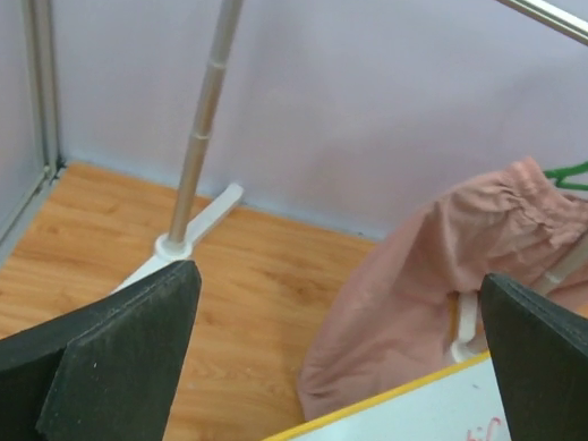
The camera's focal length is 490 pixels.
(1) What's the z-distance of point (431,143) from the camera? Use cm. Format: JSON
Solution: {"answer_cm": 79.3}
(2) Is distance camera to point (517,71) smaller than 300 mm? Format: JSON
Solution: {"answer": false}
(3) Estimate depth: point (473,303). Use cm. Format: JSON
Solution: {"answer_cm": 86.7}
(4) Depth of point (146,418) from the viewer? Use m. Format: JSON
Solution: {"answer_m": 0.116}
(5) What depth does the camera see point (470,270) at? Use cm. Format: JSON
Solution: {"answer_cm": 65.0}
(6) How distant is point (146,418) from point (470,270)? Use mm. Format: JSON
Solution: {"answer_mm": 602}
